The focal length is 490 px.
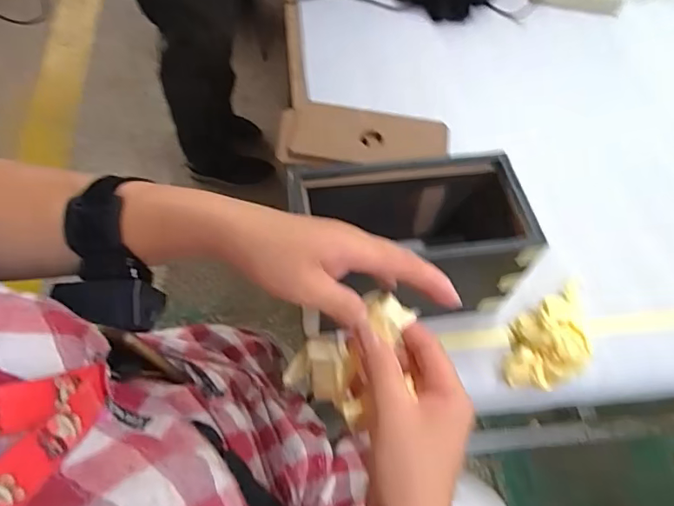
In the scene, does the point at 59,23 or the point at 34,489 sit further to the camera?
the point at 59,23

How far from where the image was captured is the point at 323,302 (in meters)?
0.292

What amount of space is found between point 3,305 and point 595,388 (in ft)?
1.760

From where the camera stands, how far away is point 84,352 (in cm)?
26.3

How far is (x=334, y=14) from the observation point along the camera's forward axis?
83.8cm

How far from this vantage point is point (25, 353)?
0.759 ft

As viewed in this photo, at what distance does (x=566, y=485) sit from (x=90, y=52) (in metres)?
2.149

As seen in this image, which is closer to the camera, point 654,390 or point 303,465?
point 303,465

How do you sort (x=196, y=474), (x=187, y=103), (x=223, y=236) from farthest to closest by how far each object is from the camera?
(x=187, y=103)
(x=223, y=236)
(x=196, y=474)

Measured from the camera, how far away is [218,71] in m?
1.174

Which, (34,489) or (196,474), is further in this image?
(196,474)

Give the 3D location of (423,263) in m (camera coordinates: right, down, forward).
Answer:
(0.054, 0.007, 0.303)

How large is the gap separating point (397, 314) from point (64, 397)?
0.181 metres

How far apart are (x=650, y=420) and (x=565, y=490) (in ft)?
0.900

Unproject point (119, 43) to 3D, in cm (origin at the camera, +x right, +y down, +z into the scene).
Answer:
(-83.9, -80.6, 187.9)

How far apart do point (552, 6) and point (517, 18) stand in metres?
0.065

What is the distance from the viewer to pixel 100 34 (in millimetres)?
1874

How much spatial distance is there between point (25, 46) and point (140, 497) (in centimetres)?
230.4

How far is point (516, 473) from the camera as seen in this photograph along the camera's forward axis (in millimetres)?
1256

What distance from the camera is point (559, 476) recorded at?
47.69 inches

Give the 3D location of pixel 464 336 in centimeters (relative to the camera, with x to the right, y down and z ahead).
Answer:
(13.6, 9.0, 52.1)

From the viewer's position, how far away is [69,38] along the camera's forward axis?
1.888 meters

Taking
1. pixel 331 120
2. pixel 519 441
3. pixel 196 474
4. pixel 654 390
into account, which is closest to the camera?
pixel 196 474
